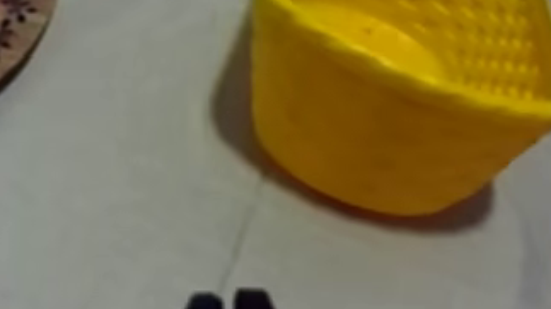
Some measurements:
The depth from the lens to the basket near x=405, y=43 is 49.0 centimetres.
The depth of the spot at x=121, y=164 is 33.8 centimetres.
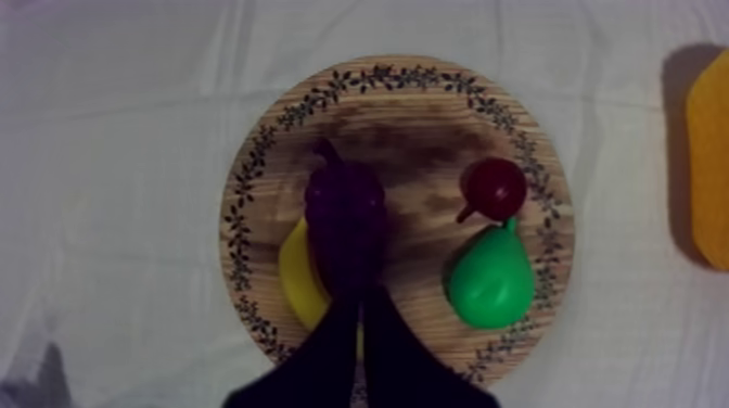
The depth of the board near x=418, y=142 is 35.0 centimetres.
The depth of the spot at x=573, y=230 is 32.1 centimetres.
